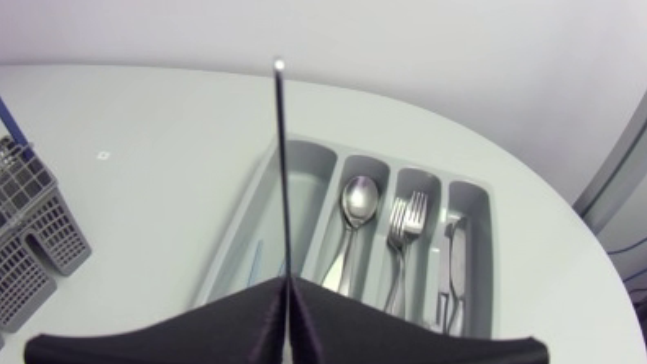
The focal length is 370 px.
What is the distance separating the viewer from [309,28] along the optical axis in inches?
23.95

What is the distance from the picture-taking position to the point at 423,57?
62.1cm

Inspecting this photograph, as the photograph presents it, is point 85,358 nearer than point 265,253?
Yes

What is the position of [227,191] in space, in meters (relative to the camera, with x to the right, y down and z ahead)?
(-0.121, 0.012, 0.461)

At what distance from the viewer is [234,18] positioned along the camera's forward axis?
0.603 metres

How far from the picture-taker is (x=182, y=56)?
2.174 ft

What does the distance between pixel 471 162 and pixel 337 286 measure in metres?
0.316

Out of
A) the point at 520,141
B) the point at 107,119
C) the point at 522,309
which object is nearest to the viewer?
the point at 522,309

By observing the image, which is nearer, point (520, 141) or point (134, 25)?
point (134, 25)

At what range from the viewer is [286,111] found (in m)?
0.594

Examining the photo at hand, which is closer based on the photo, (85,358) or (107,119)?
(85,358)

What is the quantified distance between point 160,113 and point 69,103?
207 mm

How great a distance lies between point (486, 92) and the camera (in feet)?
2.127

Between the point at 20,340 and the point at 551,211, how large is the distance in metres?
0.734

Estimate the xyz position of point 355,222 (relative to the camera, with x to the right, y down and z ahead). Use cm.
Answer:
(3.8, 4.8, 43.7)

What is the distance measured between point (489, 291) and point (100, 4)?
80.5 cm

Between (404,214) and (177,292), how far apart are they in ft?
0.902

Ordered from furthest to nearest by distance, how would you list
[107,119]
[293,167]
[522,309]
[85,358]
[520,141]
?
[520,141], [107,119], [293,167], [522,309], [85,358]

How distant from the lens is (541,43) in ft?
1.818

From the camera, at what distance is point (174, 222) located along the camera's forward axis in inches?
16.43

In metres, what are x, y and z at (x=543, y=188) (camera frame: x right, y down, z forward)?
(0.366, 0.010, 0.540)

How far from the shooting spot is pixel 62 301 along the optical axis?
0.320m

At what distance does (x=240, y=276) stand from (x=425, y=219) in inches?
9.01
